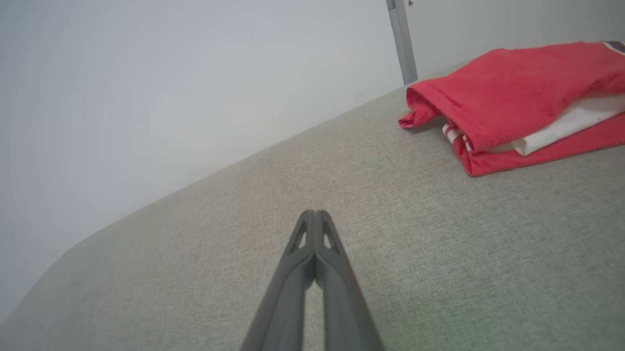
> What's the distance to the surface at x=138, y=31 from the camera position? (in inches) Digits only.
18.5
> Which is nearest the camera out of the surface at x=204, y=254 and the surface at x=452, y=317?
surface at x=452, y=317
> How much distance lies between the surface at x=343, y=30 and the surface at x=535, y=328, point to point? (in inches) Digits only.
21.8
